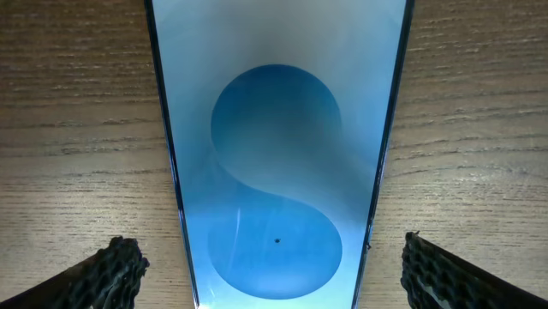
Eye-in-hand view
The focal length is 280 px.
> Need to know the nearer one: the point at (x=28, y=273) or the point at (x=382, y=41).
the point at (x=382, y=41)
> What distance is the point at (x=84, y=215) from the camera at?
4.8 inches
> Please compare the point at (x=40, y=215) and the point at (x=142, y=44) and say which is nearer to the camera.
the point at (x=142, y=44)
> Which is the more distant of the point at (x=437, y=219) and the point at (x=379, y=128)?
the point at (x=437, y=219)
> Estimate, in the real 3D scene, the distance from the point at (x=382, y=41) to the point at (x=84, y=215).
5.4 inches
